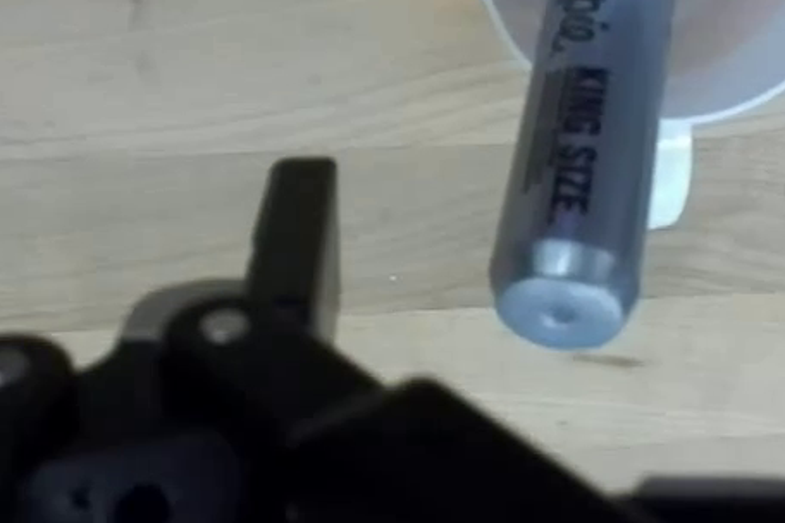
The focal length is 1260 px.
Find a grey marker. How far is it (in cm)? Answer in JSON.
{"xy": [579, 188], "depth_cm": 17.1}
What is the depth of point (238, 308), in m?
0.12
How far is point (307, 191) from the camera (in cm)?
14.3
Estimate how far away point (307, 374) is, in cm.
10.8
